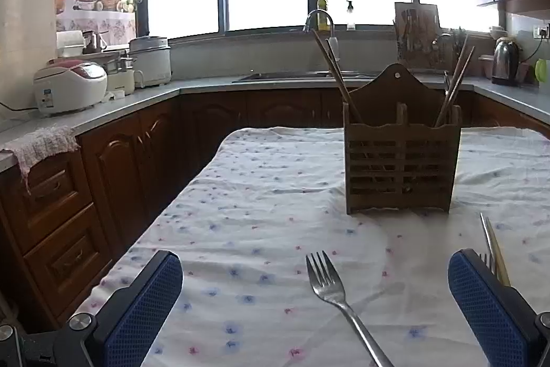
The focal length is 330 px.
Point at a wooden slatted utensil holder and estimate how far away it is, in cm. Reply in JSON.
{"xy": [399, 158], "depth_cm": 39.0}
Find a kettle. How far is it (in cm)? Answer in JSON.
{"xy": [504, 63], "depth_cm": 136.2}
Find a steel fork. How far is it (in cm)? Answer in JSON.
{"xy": [326, 282], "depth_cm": 28.5}
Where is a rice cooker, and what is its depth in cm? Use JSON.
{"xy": [66, 84], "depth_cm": 98.9}
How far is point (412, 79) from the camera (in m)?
0.421
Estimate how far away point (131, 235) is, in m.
1.115
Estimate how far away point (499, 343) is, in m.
0.066
